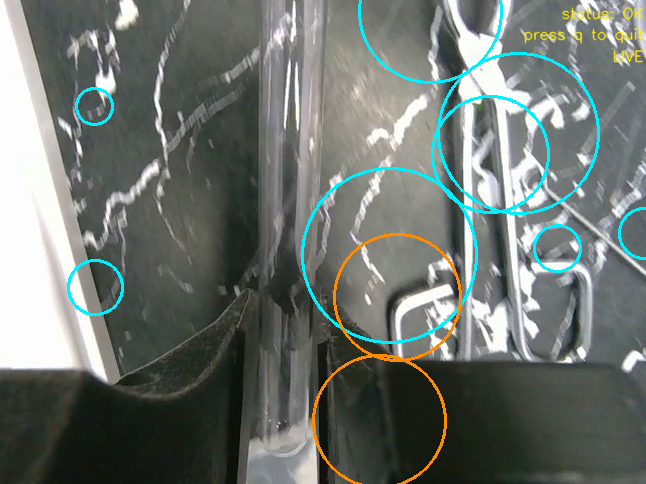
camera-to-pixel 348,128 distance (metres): 0.14
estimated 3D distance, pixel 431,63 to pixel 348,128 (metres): 0.03
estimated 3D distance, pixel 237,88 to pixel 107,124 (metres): 0.04
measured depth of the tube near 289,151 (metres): 0.14
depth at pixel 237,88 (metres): 0.14
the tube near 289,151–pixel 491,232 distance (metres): 0.08
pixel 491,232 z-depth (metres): 0.16
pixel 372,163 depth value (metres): 0.15
